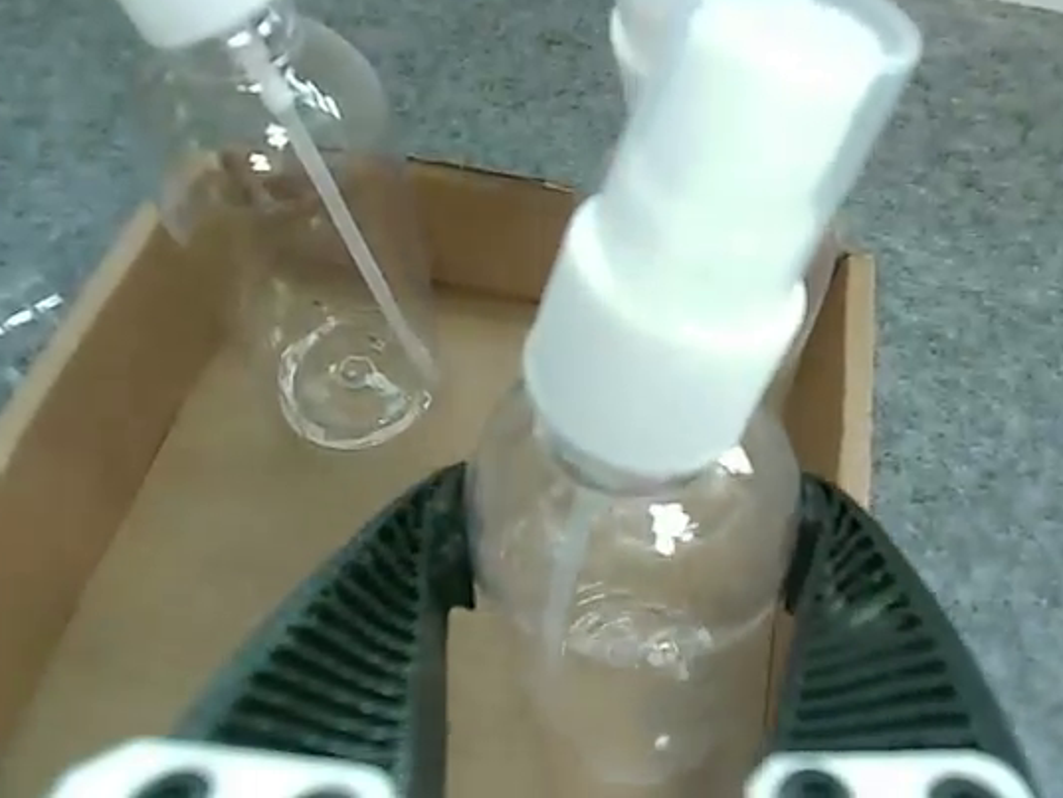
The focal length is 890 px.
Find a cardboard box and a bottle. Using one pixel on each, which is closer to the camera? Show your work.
Cardboard box: at (153, 509), depth: about 19.5 cm
Bottle: at (262, 105), depth: about 13.3 cm
Compare the depths: 13.3 < 19.5
Answer: bottle
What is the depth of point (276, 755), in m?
0.070
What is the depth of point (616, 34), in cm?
10.3
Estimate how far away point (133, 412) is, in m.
0.191
